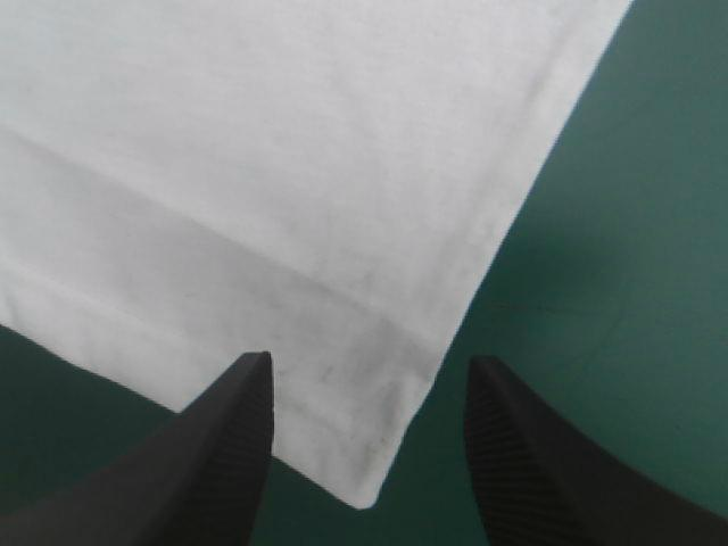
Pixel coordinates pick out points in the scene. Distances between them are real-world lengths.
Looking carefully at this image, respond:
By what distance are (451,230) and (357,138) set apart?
0.105ft

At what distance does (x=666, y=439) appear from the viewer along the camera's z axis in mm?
148

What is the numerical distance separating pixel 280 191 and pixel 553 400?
90mm

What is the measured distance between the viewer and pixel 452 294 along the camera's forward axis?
144 millimetres

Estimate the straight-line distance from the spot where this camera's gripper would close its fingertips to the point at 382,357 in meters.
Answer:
0.03

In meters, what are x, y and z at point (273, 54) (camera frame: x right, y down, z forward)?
(-0.022, -0.046, 0.135)

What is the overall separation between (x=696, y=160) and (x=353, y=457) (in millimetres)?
113

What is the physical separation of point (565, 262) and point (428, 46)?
62mm

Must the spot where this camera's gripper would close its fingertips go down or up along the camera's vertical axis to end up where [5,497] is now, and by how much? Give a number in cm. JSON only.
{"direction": "down", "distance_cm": 4.8}

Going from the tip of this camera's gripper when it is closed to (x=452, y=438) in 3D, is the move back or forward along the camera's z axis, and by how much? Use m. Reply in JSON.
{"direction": "forward", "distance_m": 0.031}

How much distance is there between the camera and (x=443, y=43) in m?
0.13

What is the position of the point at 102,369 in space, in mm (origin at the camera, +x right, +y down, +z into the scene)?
(-76, 36, 165)

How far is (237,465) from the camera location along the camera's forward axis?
0.09 meters

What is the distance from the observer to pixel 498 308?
144 mm

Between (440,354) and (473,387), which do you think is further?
(440,354)

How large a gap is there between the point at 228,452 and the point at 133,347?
0.281 ft

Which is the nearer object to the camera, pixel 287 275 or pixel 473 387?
pixel 473 387

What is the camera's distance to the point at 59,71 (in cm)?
14.2

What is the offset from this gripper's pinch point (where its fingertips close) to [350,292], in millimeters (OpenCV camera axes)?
(-5, -20, 25)

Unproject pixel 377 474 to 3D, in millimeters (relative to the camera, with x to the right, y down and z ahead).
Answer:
(4, 63, 156)

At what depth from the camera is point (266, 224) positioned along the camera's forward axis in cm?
14.8

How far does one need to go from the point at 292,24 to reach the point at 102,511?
108mm

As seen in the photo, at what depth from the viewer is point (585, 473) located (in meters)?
0.08

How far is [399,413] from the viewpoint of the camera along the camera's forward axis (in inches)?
6.01
